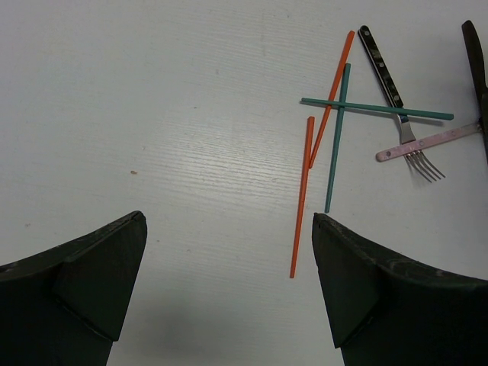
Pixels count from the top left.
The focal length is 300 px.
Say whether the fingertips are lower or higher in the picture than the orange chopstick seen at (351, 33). lower
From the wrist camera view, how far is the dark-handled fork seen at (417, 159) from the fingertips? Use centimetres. about 31.6 cm
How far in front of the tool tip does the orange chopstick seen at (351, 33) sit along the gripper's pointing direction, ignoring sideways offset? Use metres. about 0.308 m
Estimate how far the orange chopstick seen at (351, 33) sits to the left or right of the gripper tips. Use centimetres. 14.7 cm right
